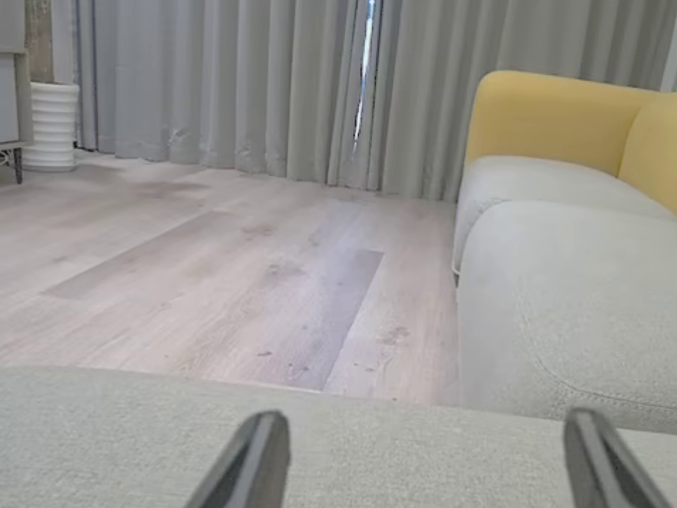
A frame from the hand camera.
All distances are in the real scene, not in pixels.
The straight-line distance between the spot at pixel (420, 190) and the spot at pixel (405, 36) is 2.4 ft.
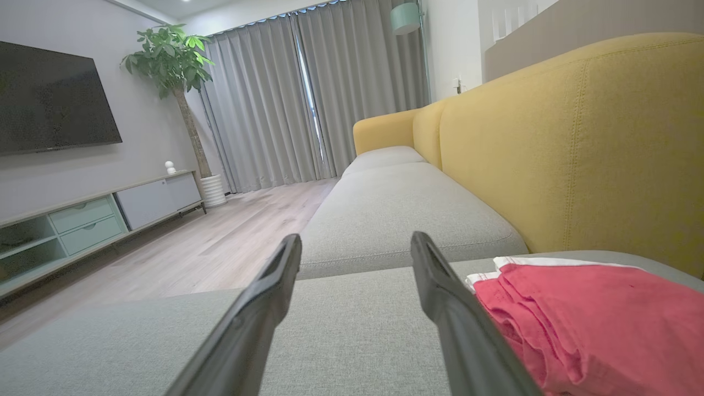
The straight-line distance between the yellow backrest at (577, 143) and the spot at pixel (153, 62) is 11.5 ft.
